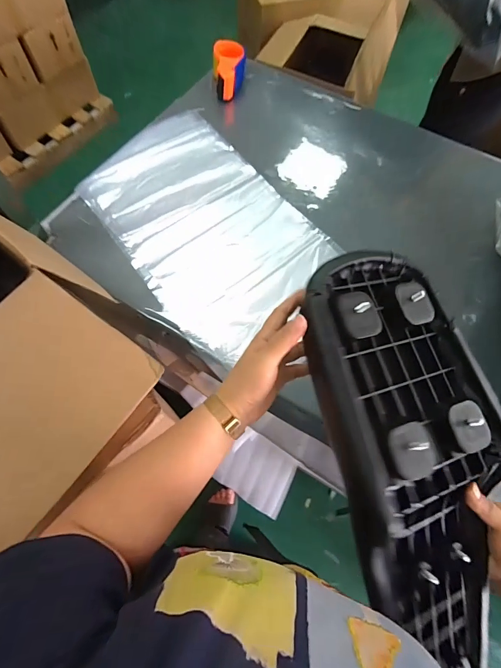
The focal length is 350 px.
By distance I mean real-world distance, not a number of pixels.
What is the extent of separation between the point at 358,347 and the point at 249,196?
501 millimetres

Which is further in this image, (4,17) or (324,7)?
(324,7)

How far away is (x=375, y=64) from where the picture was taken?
4.171 ft

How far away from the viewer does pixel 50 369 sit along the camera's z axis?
1.651 ft

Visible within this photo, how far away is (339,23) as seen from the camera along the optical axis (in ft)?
4.507

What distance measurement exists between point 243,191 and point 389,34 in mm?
1158

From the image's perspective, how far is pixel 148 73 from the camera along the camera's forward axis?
1717 millimetres

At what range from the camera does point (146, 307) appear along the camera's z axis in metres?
0.627

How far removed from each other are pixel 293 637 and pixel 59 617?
0.480 feet

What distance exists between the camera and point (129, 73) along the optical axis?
1687mm

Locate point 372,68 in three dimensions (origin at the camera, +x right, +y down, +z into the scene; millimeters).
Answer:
(438, -952, 1255)

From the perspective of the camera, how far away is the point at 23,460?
48.3cm

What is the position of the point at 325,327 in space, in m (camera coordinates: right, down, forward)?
(0.074, -0.007, 0.346)

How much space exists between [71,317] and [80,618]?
15.09 inches

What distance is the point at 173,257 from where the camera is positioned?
2.233 ft

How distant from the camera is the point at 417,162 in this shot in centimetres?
105.6

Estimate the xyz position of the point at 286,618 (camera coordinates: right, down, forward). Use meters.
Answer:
(0.024, 0.192, 0.235)

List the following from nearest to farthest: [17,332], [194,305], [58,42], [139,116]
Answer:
[17,332], [194,305], [58,42], [139,116]

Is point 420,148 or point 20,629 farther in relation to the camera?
point 420,148

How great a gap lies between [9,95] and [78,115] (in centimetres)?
30.0

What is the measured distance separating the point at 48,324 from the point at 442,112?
4.268 ft

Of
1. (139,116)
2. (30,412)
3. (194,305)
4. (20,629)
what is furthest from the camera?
(139,116)

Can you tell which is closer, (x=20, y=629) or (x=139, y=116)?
(x=20, y=629)
